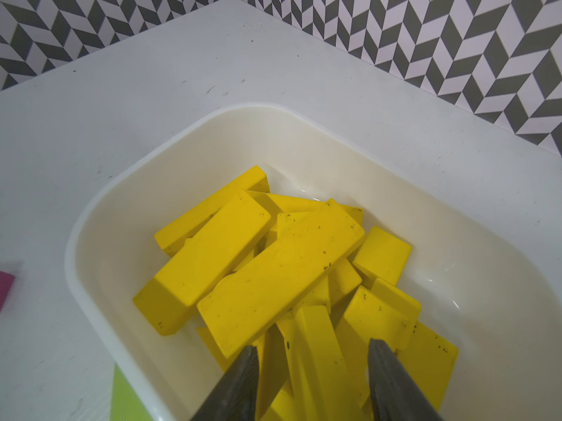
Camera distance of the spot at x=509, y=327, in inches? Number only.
4.9
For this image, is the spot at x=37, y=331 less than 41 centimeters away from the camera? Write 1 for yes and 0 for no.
1
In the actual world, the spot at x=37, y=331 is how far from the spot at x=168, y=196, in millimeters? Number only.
126
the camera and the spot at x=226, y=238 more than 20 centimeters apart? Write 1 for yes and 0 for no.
0
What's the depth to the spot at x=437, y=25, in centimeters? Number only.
25.7
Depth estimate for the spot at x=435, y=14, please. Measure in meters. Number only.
0.254
